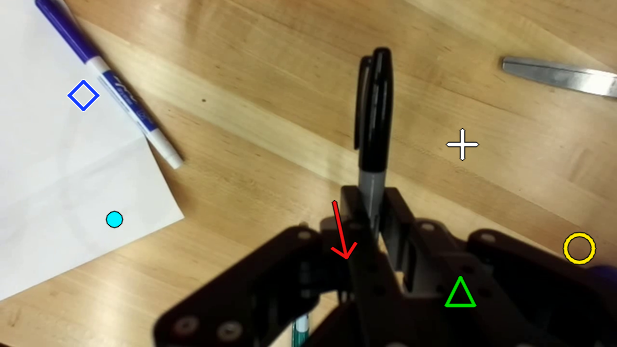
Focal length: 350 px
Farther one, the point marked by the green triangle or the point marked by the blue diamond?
point marked by the blue diamond

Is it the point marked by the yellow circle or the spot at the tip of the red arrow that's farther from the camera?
point marked by the yellow circle

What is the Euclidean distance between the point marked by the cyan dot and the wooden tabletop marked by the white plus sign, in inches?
10.5

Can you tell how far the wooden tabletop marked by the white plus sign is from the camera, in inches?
10.2

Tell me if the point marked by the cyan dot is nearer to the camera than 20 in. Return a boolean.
True

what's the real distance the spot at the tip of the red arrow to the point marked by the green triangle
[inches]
1.2

